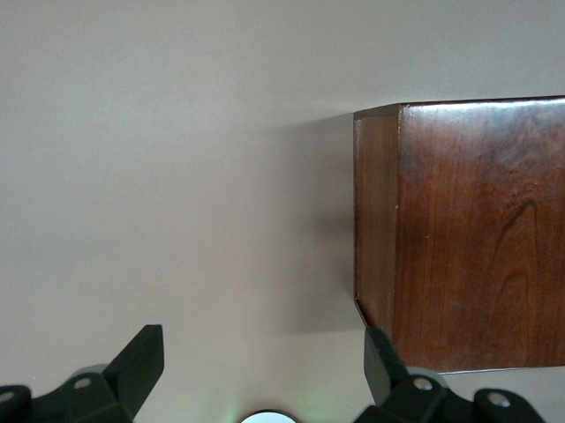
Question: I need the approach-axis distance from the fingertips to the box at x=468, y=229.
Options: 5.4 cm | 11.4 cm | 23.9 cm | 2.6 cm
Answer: 23.9 cm

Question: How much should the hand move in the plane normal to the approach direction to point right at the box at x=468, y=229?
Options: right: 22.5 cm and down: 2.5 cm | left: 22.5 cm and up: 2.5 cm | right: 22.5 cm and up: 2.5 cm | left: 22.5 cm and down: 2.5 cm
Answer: right: 22.5 cm and up: 2.5 cm

